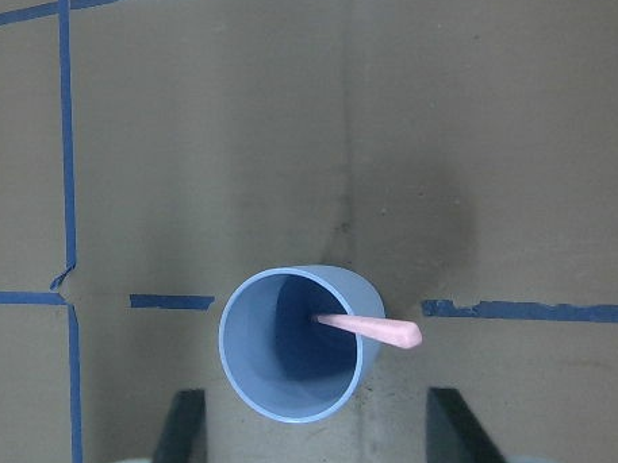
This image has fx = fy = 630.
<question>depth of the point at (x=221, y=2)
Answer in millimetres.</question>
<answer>Around 437 millimetres.</answer>
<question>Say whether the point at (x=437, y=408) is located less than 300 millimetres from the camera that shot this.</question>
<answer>Yes</answer>
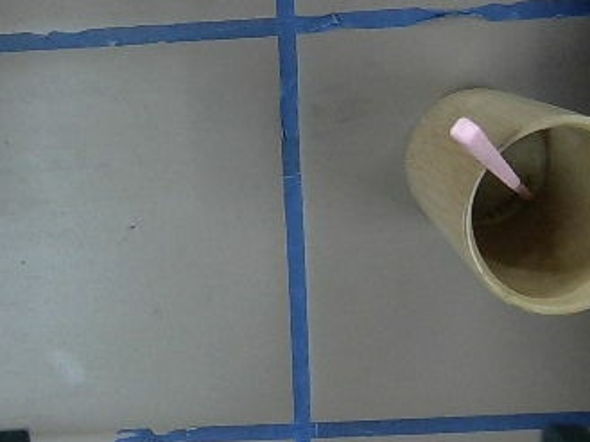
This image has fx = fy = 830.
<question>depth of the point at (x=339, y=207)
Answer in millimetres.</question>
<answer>Around 476 millimetres.</answer>
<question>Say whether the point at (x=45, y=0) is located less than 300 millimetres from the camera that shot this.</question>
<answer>No</answer>
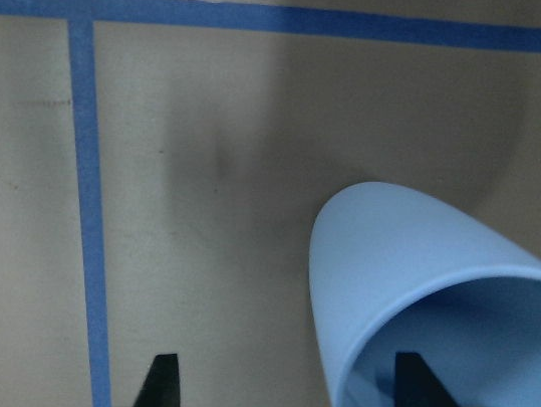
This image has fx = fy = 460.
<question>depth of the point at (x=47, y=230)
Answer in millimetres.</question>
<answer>Around 211 millimetres.</answer>
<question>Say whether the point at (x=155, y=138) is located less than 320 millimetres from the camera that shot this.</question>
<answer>Yes</answer>
